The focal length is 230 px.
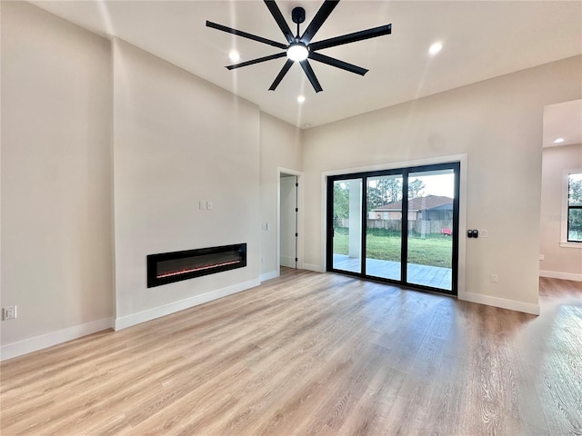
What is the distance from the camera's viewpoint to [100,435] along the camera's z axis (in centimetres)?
152

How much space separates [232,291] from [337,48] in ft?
13.3

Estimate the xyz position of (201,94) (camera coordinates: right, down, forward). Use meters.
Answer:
(-1.43, -1.98, 3.74)

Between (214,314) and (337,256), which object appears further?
(337,256)

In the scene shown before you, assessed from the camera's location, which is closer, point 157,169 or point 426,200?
point 157,169

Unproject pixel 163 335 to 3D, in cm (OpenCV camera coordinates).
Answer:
(-151, 139, 277)

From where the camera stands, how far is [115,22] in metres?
2.65

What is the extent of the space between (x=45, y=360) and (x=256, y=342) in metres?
2.07

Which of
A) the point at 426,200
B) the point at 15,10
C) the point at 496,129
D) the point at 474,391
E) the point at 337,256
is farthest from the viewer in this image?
the point at 337,256

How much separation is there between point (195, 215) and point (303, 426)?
3000mm

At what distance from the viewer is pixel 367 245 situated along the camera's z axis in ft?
16.9

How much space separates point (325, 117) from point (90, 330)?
5420 millimetres

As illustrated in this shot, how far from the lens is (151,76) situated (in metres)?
3.19

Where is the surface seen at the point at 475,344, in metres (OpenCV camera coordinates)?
(2.04, 1.41, 2.60)

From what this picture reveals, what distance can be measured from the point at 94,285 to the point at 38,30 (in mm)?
2856

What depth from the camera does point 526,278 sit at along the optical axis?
3.46 m

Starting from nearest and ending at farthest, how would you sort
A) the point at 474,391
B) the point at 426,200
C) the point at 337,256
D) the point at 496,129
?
the point at 474,391 < the point at 496,129 < the point at 426,200 < the point at 337,256

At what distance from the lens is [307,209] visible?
601 cm

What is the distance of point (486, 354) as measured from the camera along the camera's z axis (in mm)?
2408

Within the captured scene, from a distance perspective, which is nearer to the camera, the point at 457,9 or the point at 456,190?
the point at 457,9

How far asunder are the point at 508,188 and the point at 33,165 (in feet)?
20.1

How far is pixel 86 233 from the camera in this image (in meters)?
2.81

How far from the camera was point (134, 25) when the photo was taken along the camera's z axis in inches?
106
